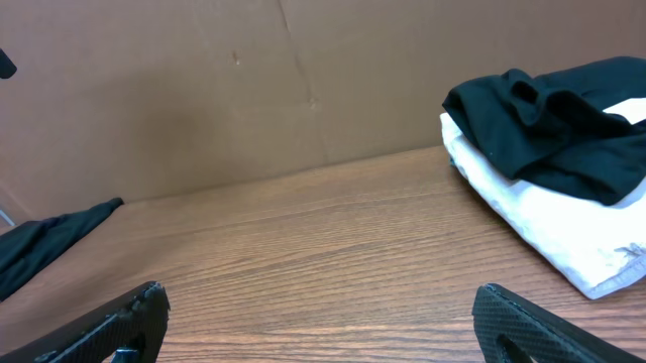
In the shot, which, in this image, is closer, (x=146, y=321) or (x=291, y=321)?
(x=146, y=321)

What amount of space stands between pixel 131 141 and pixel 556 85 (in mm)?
730

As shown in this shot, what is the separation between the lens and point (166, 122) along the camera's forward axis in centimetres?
63.9

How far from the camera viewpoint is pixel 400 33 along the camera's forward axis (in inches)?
20.17

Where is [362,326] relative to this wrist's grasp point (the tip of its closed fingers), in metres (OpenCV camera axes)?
(0.040, 0.100, 0.207)

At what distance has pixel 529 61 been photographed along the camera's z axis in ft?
1.697

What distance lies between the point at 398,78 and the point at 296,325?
16.45 inches

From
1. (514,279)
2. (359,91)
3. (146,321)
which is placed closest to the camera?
(146,321)

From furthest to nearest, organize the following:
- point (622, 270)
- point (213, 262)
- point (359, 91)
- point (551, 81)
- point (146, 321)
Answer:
point (359, 91) → point (213, 262) → point (551, 81) → point (622, 270) → point (146, 321)

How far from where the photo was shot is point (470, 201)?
1.390ft

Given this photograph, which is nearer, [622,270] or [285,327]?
[622,270]

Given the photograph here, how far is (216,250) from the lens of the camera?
48.4cm

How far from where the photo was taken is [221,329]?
0.344 metres

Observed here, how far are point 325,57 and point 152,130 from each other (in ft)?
1.233

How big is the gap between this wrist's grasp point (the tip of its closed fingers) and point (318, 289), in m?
0.278

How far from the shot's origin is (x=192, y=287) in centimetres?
42.0

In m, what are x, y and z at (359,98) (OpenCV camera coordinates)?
(0.070, -0.144, 0.575)

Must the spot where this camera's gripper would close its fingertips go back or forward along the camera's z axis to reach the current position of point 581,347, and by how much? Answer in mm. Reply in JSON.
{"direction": "back", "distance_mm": 36}

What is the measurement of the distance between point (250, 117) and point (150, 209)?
12.08 inches

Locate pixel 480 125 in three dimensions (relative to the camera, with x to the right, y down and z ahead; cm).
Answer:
(17.5, -6.0, 35.5)

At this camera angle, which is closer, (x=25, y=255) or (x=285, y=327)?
(x=285, y=327)

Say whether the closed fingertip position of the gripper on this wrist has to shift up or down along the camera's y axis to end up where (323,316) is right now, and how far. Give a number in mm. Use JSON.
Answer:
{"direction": "down", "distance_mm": 100}

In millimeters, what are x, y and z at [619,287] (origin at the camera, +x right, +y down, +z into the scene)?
(239, 86, 259)

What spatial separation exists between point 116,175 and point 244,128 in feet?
1.123

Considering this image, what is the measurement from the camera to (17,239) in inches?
26.21

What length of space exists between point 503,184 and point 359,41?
318 mm

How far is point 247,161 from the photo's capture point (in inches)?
26.25
